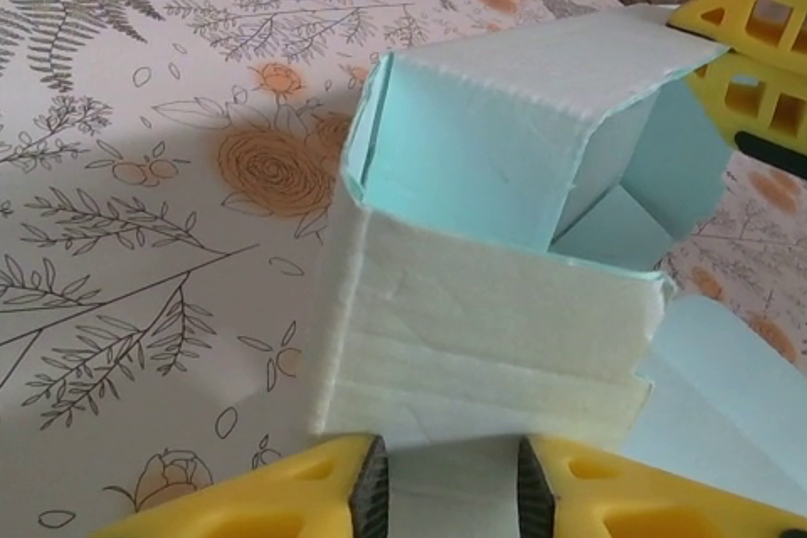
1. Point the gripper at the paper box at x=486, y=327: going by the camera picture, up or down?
Up
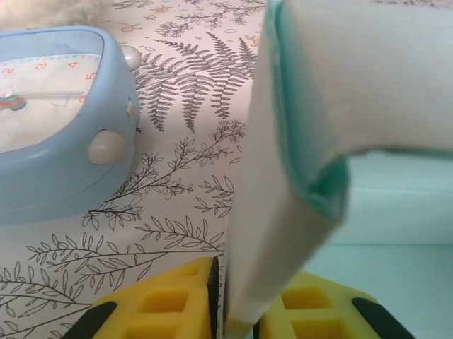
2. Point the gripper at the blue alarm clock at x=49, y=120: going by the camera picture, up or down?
Up
